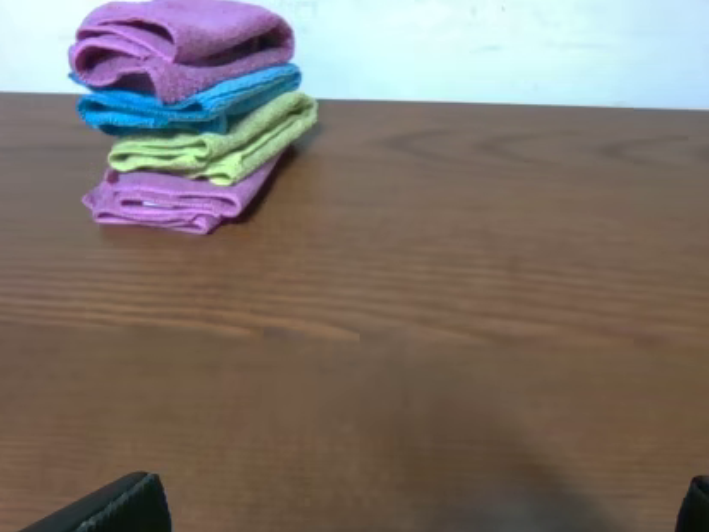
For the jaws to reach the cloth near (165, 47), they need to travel 16.6 centimetres to the left, 6.6 centimetres up and 32.9 centimetres forward.
